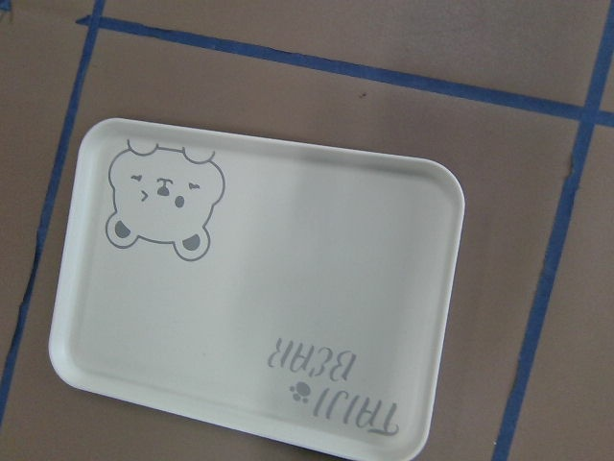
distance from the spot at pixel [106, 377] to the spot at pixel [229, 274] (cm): 14
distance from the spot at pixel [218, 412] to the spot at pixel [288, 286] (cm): 11
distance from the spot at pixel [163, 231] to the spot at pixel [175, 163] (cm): 6
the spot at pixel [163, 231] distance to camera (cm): 36
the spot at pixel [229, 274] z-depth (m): 0.35
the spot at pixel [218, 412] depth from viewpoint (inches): 14
